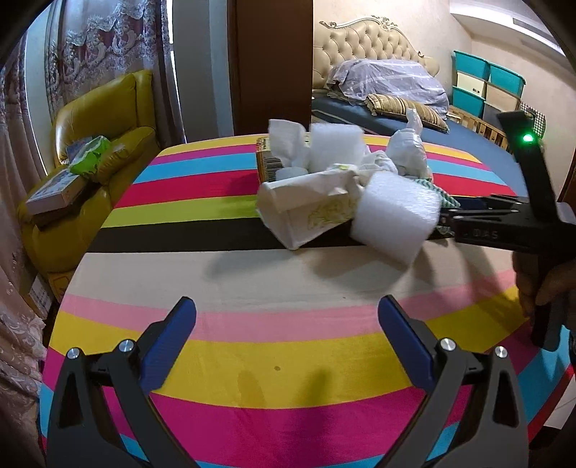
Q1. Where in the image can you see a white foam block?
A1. (394,223)

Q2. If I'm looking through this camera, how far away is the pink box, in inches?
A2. not in the image

